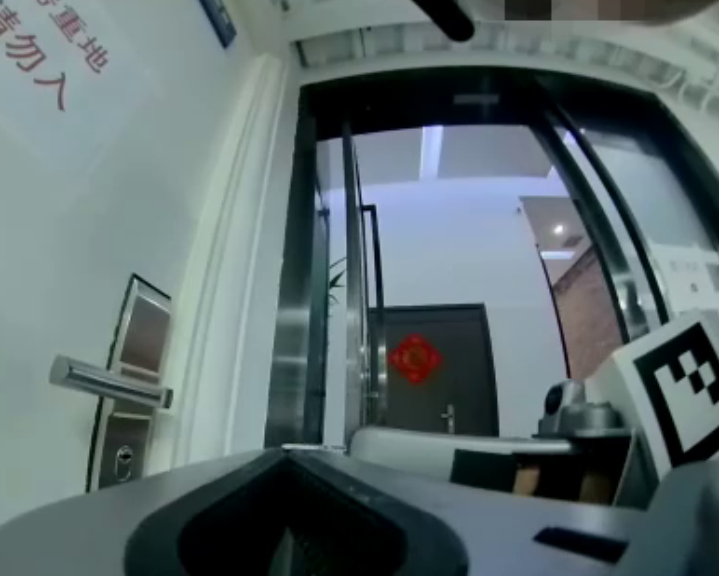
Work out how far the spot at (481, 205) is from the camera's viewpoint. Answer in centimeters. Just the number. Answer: 401.3
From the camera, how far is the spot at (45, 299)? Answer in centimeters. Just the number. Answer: 13.2
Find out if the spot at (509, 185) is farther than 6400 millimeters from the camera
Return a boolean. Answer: False
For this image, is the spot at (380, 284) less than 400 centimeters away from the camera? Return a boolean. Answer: True
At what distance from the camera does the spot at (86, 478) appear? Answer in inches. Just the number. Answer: 5.5
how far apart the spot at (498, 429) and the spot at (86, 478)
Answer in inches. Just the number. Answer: 123.4
